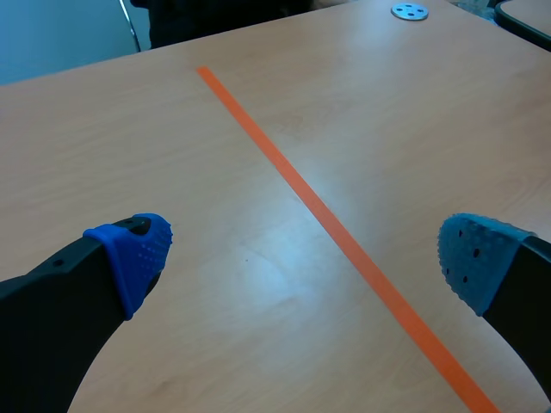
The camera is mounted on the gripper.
- Could you estimate how far point [468, 342] is from the camera, in inches?
- 11.7 in.
- Could you estimate how far point [325, 228] is from the camera, in inches?
- 14.3 in.
- Could you estimate how far point [221, 341] is from the camera, in inches?
- 11.6 in.
- Could you estimate how far point [434, 141] is from the camera, in inches?
- 17.8 in.
- Could you estimate how far point [315, 300] is from the camera, in inches?
- 12.5 in.
- Could you estimate how far point [419, 101] is from the camera, in inches?
- 19.8 in.
- How far back from the lens is point [157, 307], in inches?
- 12.2 in.
- Tell me how far it is between point [325, 228] and point [468, 342]. (in inches)
- 6.6 in.
